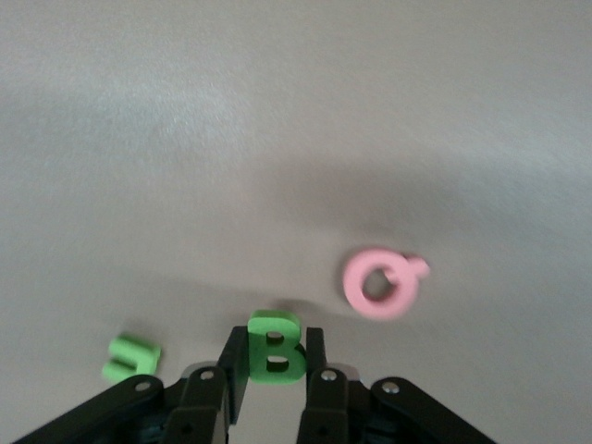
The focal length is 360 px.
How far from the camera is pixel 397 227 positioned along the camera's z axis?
16.7 cm

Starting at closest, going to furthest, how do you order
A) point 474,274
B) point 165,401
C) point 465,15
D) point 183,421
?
point 183,421, point 165,401, point 465,15, point 474,274

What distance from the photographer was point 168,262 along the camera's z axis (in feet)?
0.58

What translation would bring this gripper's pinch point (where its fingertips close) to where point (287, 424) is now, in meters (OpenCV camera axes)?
(0.004, 0.043, 0.026)

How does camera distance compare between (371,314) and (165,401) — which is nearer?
(165,401)

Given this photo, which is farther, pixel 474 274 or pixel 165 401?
pixel 474 274

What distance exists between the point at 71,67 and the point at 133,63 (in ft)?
0.10

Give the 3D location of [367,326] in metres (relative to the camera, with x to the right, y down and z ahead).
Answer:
(0.034, 0.050, 0.177)

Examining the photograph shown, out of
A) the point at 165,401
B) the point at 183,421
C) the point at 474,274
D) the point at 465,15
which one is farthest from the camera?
the point at 474,274

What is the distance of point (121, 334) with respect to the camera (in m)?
0.18

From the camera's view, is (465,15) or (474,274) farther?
(474,274)

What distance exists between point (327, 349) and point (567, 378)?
0.391 ft

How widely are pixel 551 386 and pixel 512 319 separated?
4.2 centimetres

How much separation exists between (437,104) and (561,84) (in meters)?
0.05

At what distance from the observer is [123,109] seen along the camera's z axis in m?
0.16

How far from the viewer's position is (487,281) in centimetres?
16.9

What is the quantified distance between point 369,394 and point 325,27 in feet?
0.47

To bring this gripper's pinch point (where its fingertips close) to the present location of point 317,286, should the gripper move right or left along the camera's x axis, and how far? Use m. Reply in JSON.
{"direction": "right", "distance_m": 0.019}

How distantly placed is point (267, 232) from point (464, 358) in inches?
4.56

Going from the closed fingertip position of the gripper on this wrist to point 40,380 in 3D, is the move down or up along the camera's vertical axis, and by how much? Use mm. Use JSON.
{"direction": "down", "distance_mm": 22}

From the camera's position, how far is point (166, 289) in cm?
17.9

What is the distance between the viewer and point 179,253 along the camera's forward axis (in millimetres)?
175

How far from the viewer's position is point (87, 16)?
15.6 centimetres

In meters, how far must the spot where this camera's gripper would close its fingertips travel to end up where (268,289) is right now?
0.03

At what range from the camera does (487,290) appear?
0.557 ft

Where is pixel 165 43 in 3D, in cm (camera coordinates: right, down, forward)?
(-5.9, -8.1, 15.6)

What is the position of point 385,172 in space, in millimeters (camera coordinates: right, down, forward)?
(39, -24, 162)
